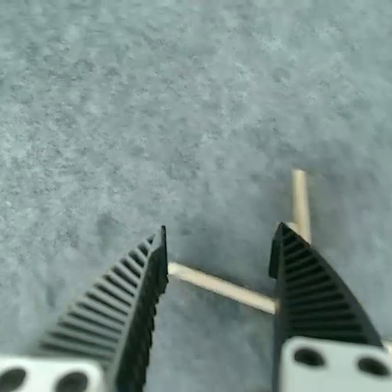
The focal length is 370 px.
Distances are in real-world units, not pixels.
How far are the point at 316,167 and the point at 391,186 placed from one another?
1.72 inches

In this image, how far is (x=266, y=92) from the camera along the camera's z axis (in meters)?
0.178

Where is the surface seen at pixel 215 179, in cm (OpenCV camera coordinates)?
(0.9, -0.8, 17.2)

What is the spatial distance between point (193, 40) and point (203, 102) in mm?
29

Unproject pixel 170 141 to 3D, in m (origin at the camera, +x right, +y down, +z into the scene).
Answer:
(-0.012, -0.025, 0.168)

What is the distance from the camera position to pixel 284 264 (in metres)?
0.108

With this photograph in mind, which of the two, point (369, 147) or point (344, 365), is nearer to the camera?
point (344, 365)

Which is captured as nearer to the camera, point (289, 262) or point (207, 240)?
point (289, 262)

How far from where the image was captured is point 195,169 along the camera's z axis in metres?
0.170

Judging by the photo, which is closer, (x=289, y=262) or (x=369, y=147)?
(x=289, y=262)

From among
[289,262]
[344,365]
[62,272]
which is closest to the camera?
[344,365]

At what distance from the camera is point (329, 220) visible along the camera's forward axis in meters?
0.183

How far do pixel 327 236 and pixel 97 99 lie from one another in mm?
127

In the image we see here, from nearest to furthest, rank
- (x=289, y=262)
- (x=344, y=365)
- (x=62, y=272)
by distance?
1. (x=344, y=365)
2. (x=289, y=262)
3. (x=62, y=272)

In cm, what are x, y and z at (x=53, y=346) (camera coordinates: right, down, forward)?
(-3.1, 3.3, 8.2)

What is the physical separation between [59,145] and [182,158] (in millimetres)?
53

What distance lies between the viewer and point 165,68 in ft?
0.554

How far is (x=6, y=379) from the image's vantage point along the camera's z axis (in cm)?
7.1

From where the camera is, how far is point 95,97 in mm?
163

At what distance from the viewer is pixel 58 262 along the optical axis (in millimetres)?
157

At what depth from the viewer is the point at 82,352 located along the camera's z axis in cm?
8.0

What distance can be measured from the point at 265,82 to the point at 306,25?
3.8cm

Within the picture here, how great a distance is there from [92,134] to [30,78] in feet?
0.110
